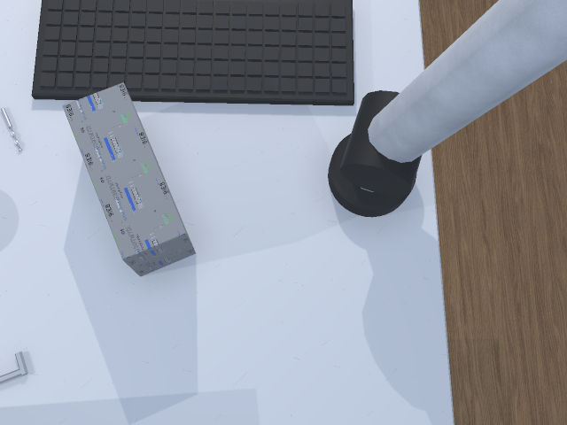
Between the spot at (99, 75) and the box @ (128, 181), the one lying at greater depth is the spot at (99, 75).
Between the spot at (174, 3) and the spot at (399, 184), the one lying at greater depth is the spot at (174, 3).
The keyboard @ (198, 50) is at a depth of 0.77 metres.
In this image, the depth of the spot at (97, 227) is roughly 0.73 metres.
